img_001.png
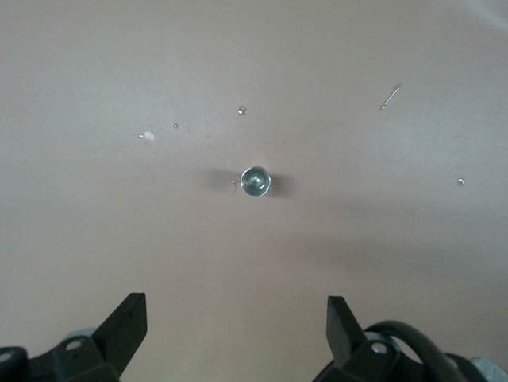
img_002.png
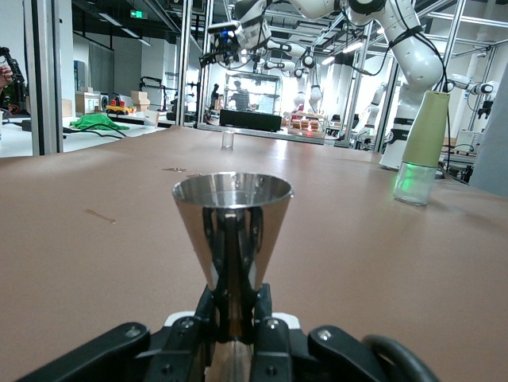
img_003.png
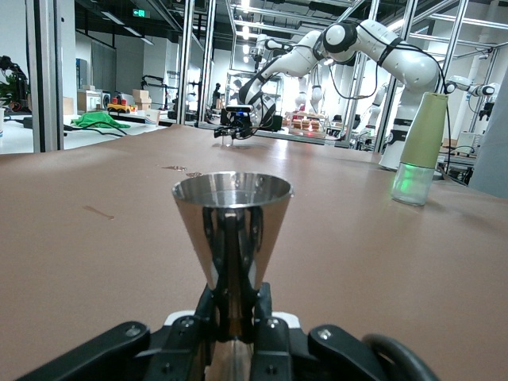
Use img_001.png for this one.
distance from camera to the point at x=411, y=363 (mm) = 108
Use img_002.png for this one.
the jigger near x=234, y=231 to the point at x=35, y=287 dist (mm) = 216
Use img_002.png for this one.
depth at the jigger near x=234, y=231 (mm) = 108
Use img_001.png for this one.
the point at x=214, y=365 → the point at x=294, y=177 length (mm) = 445
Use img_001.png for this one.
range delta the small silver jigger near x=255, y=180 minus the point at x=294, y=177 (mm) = -89
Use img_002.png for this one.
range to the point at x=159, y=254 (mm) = 311
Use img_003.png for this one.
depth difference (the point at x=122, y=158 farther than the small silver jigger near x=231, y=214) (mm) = 617
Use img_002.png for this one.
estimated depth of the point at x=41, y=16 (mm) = 538
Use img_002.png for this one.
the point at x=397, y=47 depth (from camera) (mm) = 990
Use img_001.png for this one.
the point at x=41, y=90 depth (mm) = 604
